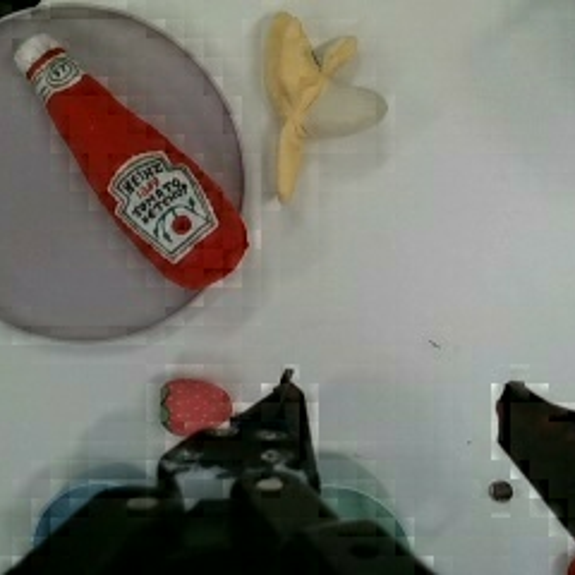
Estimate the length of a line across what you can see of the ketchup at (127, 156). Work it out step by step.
True size: about 5.8 cm
Opposite edges: (94, 190), (155, 129)
Size in the image = sqrt((155 - 94)^2 + (190 - 129)^2) = 86 px
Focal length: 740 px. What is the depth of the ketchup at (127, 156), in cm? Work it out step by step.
Distance from the camera = focal length * true size / size in the image = 740 * 5.8 / 86 = 49.9 cm
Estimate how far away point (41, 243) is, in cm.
56.3
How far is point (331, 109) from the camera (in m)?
0.572
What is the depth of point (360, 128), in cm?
58.3
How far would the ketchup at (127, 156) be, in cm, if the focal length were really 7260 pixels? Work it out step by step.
Distance from the camera = focal length * true size / size in the image = 7260 * 5.8 / 86 = 489.6 cm
